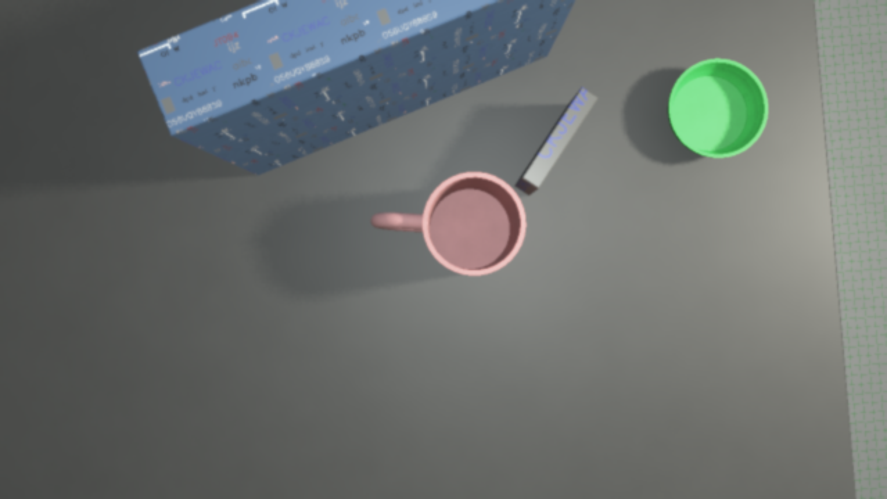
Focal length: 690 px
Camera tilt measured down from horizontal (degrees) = 89
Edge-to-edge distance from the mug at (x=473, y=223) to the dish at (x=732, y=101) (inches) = 5
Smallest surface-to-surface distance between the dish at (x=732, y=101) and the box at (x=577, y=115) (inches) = 2
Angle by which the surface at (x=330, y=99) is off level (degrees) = 90
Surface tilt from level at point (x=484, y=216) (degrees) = 0
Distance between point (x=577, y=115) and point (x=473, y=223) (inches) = 4
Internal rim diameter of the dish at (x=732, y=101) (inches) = 3
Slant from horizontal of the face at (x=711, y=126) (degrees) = 0
